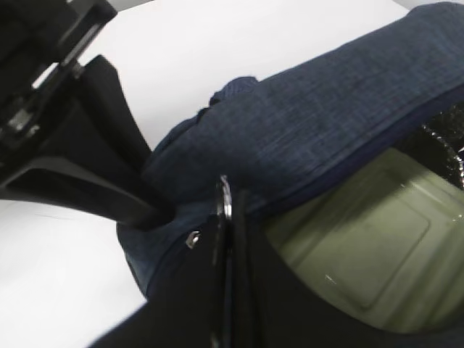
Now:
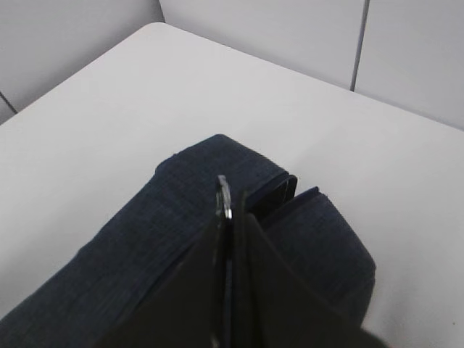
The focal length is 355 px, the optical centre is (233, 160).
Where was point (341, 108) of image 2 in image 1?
out of view
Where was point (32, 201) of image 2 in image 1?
[162, 82]
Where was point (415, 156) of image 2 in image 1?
out of view
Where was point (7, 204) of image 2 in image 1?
[137, 78]
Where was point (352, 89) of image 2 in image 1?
out of view
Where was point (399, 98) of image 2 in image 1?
out of view
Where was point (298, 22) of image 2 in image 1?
out of view
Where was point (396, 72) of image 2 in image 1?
out of view
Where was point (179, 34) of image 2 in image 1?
out of view
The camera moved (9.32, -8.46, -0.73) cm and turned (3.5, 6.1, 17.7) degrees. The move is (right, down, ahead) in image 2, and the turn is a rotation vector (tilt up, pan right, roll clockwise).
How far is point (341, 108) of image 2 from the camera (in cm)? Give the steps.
Same point in image 1: out of view, so can't triangulate
Depth by eye ~ 46.6 cm
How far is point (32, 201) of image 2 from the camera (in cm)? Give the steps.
Same point in image 1: (162, 82)
Lens distortion: small
Corrected for the turn = (162, 82) rotated by (-3.5, -6.1, -17.7) degrees = (105, 134)
Shift in x = 105 - 32 = 73 px
Pixels from centre = 105 - 233 = -128 px
Depth = (focal length * move right - pixels from centre * move ahead) / shift = (355 * 9.32 - (-128) * (-0.73)) / 73 = (3308.6 - 93.44) / 73 = 3215.16 / 73 = 44.0 cm
